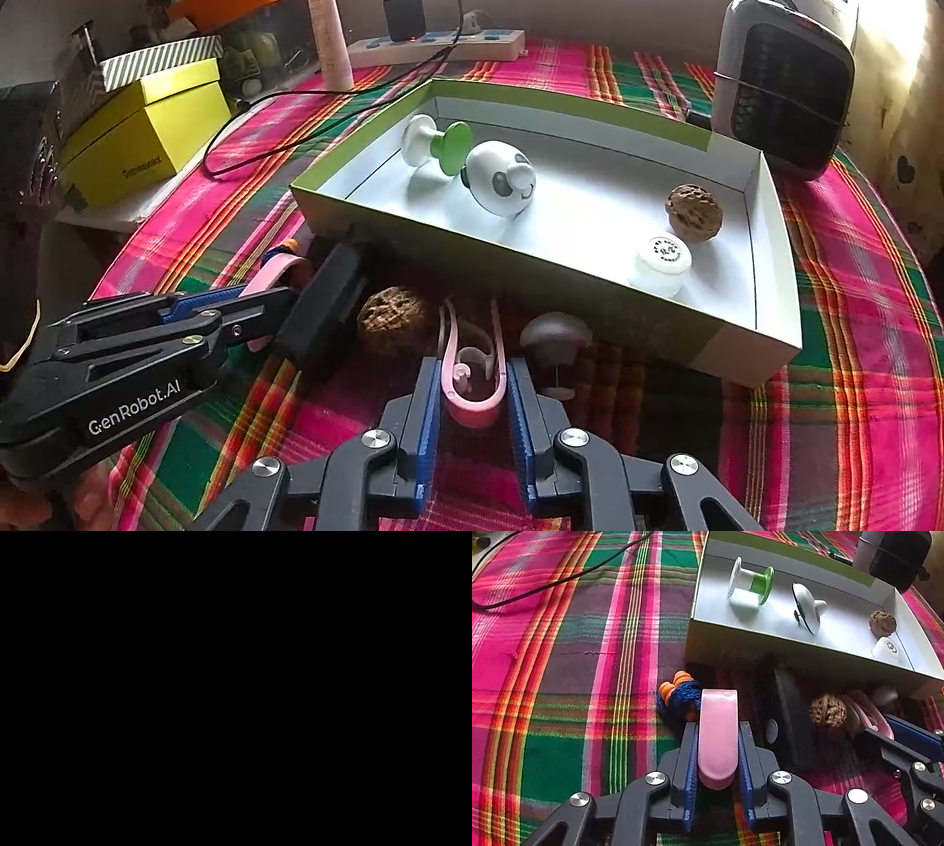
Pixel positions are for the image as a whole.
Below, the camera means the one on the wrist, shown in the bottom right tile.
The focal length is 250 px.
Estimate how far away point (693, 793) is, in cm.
7.8
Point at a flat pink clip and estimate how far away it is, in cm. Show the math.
Position in the image: (716, 736)
Edges: (699, 735), (737, 736)
Apparent span = sqrt((737 - 699)^2 + (736 - 735)^2) = 38 px
Real span ≈ 1.7 cm
Depth = focal length * real span / apparent span = 250 * 1.7 / 38 = 11.2 cm
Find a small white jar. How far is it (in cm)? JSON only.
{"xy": [887, 647], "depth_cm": 18.5}
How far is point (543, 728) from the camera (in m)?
0.111
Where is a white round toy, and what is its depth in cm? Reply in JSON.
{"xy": [806, 608], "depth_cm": 17.6}
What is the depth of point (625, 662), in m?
0.148
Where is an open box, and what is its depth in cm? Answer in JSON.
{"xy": [798, 651], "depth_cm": 14.0}
